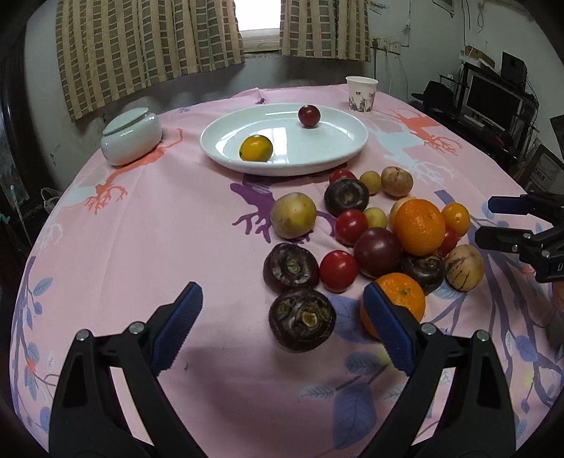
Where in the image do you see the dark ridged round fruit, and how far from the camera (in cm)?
(301, 320), 12.3 cm

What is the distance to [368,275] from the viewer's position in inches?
5.89

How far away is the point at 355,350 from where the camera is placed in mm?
124

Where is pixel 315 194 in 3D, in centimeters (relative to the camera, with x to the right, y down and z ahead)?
(3.6, -3.1, 23.3)

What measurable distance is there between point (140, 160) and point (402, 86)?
142.9 centimetres

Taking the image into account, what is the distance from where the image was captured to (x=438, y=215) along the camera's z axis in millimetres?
136

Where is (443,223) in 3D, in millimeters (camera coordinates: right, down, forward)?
(126, 0, 136)

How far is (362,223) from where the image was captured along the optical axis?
174 mm

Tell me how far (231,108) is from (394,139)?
1.193 feet

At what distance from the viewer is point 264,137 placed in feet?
0.83

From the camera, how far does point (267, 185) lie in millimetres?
249

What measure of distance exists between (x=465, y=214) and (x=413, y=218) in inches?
3.89

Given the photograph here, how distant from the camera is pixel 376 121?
1.261 ft

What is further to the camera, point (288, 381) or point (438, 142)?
point (438, 142)

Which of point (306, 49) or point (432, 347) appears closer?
point (432, 347)

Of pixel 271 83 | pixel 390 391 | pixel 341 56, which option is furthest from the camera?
pixel 271 83

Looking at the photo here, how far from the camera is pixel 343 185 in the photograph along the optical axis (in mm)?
199

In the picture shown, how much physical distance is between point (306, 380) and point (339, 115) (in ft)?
1.28

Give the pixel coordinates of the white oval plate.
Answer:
(352,140)
